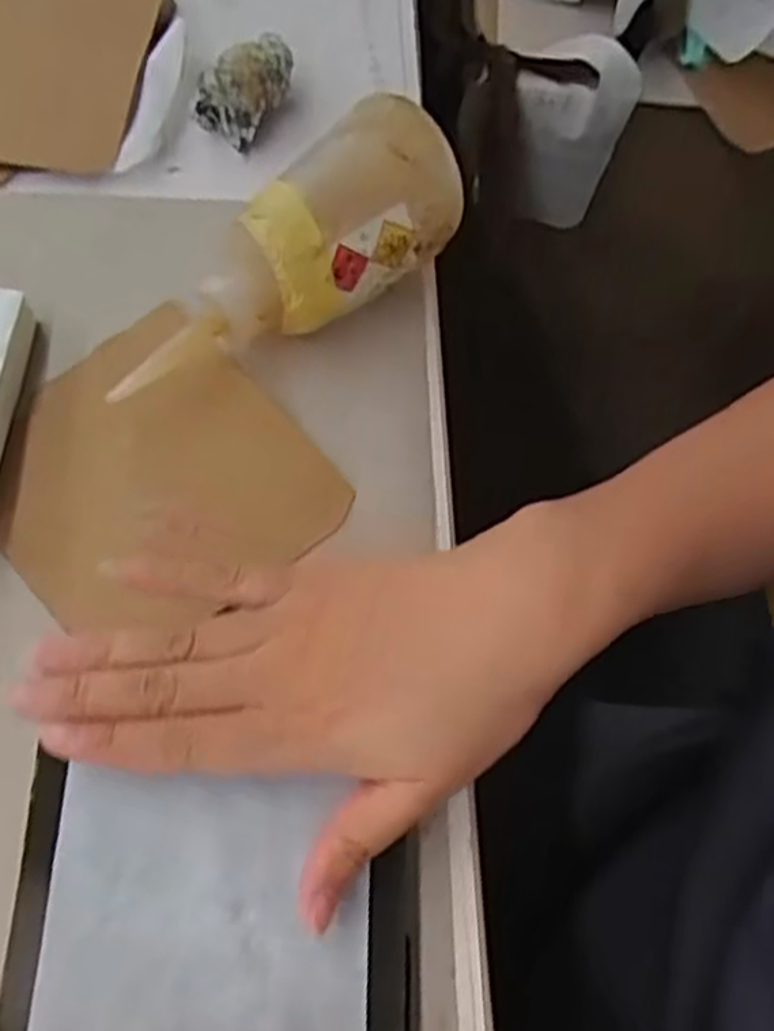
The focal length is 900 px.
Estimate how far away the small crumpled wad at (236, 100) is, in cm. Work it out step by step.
Endpoints: (280, 36), (209, 133)
Actual span ≈ 5.9 cm
Span in pixels = √((280 - 209)² + (133 - 36)²) = 120 px
Distance = focal length · actual span / span in pixels = 900 · 5.9 / 120 = 44.2 cm
